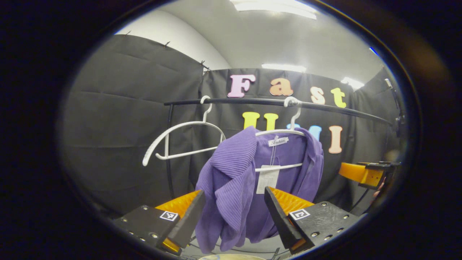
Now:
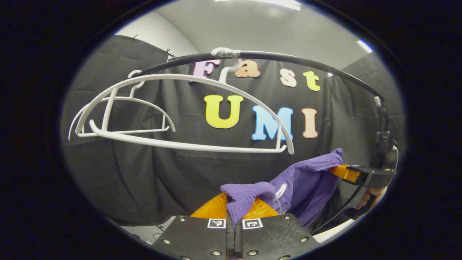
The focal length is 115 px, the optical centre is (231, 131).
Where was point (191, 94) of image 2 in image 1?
[230, 110]
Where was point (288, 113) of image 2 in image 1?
[317, 131]
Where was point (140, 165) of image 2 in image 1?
[178, 171]
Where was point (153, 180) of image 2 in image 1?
[189, 185]
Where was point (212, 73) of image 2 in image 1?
[248, 90]
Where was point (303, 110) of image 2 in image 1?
[330, 128]
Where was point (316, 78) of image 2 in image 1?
[342, 95]
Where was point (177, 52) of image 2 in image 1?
[209, 62]
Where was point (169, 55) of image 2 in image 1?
[204, 68]
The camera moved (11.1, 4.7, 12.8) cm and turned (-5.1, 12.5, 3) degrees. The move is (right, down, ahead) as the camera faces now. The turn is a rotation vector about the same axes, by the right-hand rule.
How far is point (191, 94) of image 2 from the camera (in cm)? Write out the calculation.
Match in image 1: (230, 110)
Lens distortion: too large to triangulate
Depth ≈ 97.8 cm
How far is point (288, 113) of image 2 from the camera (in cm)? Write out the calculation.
Match in image 1: (317, 131)
Lens distortion: too large to triangulate
Depth ≈ 89.8 cm
